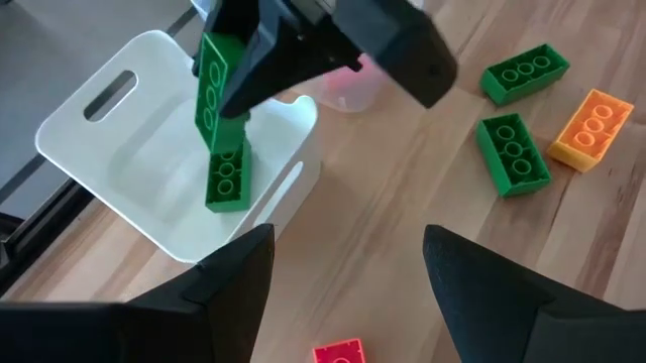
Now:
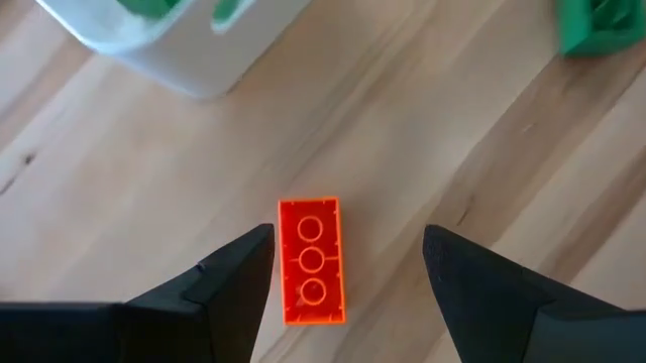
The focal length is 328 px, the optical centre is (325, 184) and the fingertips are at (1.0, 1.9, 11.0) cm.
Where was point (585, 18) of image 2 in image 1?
[506, 175]
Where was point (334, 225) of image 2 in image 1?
[360, 362]
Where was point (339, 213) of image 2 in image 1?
[363, 351]
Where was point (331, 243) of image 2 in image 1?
out of view
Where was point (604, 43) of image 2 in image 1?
[527, 186]
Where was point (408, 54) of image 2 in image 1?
[391, 212]
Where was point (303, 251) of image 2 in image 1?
out of view
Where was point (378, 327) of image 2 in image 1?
out of view
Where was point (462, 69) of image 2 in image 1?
[433, 216]
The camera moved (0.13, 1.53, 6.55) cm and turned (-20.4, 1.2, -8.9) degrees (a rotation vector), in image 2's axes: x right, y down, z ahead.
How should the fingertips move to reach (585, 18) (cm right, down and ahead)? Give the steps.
In image 1: (506, 175)
Lens distortion: small
With the camera's turn undone = (506, 175) rotated by (20.4, -1.2, 8.9) degrees = (516, 83)
Disparity in x = 516 - 585 = -69 px
Pixels from centre = 516 - 325 = 191 px
Depth = (focal length * move right - pixels from centre * move ahead) / disparity = (328 * 0.13 - 191 * 6.55) / (-69) = (42.64 - 1251.05) / (-69) = -1208.41 / (-69) = 17.5 cm
Right of the camera: about 14.1 cm
Down from the camera: about -9.0 cm
From the fingertips = (right, down, depth) - fingertips = (14.1, -9.0, 17.5) - (1.0, 1.9, 11.0) = (13.1, -10.9, 6.5) cm
Is that point where the fingertips would close? no
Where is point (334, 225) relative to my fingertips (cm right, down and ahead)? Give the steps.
In image 1: (360, 362)
Lens distortion: small
With the camera's turn undone = (360, 362) rotated by (20.4, -1.2, 8.9) degrees = (333, 233)
Disparity in y = 233 - 225 = 8 px, too small to triangulate
Estimated depth: about 17.1 cm
Right of the camera = (x - centre x) * depth / focal length = (334 - 325) * 17.1 / 328 = 0.5 cm
Down from the camera = (y - centre y) * depth / focal length = (225 - 184) * 17.1 / 328 = 2.1 cm
From the fingertips = (right, down, depth) - fingertips = (0.5, 2.1, 17.1) - (1.0, 1.9, 11.0) = (-0.5, 0.2, 6.1) cm
Is that point where the fingertips would close? no
